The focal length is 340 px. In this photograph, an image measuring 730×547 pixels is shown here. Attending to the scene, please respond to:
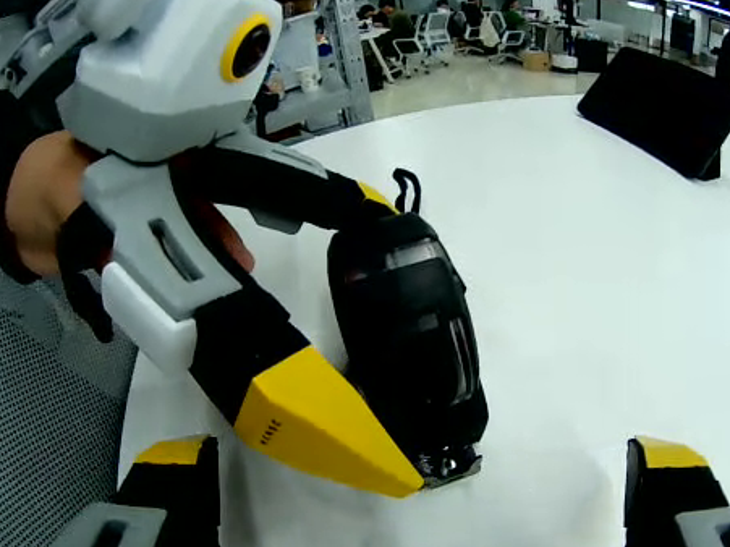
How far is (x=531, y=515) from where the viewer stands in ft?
0.341

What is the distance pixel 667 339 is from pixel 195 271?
22.7 centimetres

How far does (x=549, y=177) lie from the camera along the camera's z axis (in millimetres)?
281

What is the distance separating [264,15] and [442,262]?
0.362 feet

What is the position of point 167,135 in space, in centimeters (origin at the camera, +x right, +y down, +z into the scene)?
(-6.1, -4.2, 8.6)

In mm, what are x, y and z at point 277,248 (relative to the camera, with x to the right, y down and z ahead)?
(-74, -21, 284)

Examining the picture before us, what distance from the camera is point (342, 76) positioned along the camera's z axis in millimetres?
1030

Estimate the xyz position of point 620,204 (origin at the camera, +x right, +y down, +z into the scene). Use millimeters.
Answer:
(218, -62, 233)

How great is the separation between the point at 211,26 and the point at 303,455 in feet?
0.386

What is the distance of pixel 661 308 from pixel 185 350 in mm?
238

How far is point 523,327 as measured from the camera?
174 millimetres

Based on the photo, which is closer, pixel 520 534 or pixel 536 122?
pixel 520 534

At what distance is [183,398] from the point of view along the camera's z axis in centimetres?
19.0

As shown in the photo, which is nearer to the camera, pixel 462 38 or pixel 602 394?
pixel 602 394

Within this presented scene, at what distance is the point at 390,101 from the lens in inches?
126.69

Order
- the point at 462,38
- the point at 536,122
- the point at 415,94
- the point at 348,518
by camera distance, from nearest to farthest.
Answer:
the point at 348,518 → the point at 536,122 → the point at 415,94 → the point at 462,38

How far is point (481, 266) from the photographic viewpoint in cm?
21.7

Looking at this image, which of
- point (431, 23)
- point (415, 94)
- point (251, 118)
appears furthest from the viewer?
point (431, 23)

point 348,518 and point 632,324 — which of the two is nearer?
point 348,518

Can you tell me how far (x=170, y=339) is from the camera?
66 mm

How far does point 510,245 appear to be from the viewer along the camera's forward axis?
22.5 cm

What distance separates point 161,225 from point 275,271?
180 millimetres
